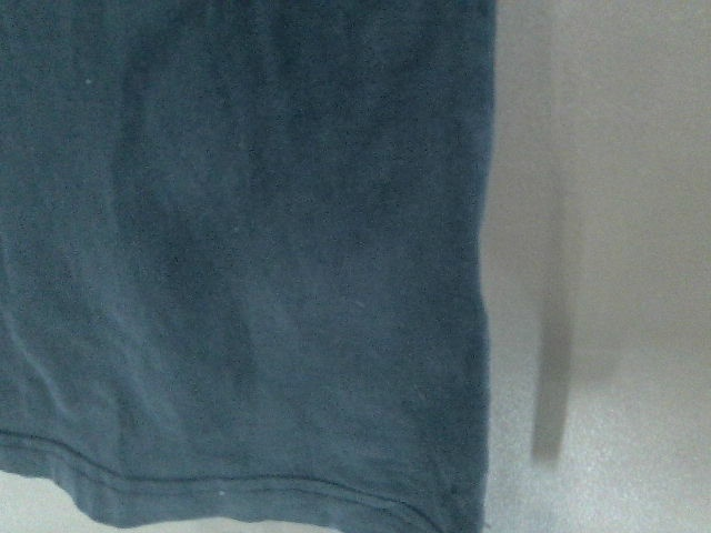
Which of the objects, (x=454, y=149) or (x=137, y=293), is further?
(x=137, y=293)

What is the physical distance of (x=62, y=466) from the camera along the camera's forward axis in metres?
0.206

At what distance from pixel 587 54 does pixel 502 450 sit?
0.374ft

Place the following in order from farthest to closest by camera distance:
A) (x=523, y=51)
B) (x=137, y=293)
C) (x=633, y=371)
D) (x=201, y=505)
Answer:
(x=201, y=505) → (x=137, y=293) → (x=633, y=371) → (x=523, y=51)

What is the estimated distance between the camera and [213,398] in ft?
0.562

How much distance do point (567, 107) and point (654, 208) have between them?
0.108 feet

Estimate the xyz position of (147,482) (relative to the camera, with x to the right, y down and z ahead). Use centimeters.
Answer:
(-8.0, 8.3, 19.6)

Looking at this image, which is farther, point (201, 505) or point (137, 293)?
point (201, 505)

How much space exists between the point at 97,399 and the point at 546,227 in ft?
0.543

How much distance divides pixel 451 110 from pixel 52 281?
142 mm

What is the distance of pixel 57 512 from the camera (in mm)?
230

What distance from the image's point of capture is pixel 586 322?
0.456 feet

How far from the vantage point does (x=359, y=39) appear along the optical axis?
0.126 m

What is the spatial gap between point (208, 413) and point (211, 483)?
0.033 metres

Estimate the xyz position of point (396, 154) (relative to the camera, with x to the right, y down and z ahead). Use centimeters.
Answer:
(1.0, -2.8, 13.2)

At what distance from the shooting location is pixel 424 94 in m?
0.126

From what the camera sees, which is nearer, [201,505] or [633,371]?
[633,371]

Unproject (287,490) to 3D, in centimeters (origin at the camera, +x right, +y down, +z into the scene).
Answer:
(-2.5, 8.0, 18.1)

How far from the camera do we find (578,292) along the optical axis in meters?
0.137

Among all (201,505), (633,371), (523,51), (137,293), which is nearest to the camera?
(523,51)

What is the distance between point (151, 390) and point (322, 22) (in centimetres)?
13.0

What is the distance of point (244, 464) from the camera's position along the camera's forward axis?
181mm

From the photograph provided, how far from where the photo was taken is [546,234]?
0.437ft
